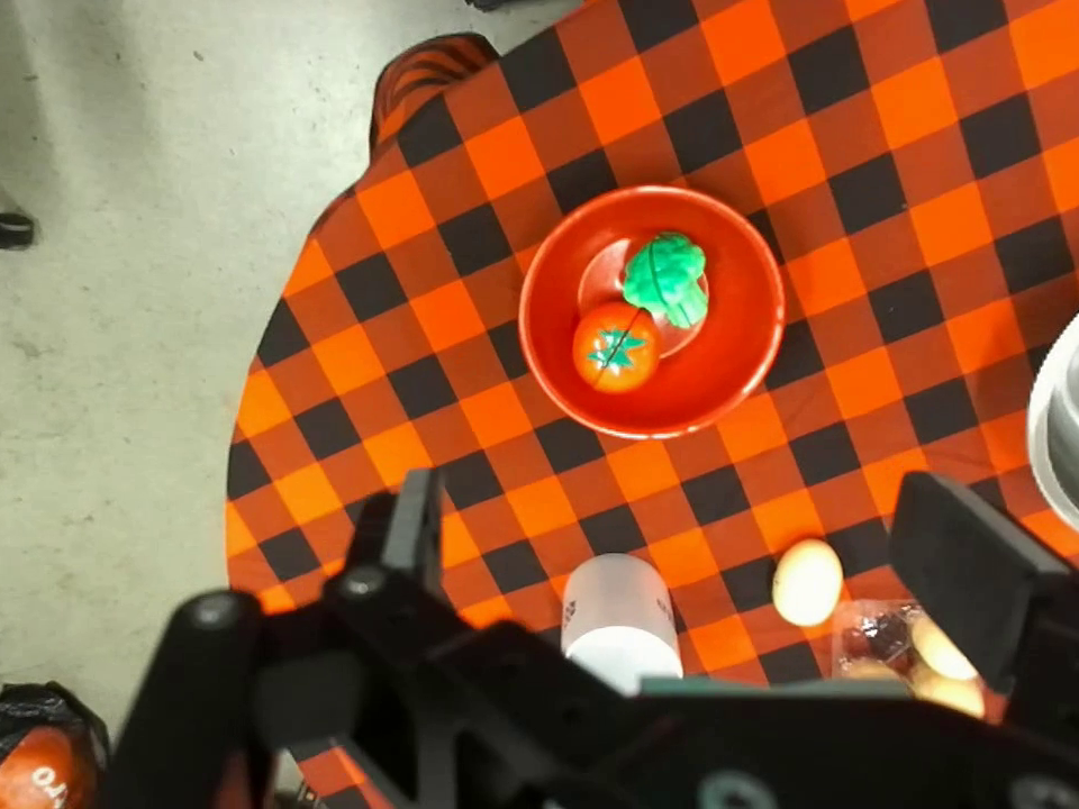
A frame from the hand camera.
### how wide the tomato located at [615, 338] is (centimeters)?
5.9

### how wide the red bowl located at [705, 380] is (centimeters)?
16.7

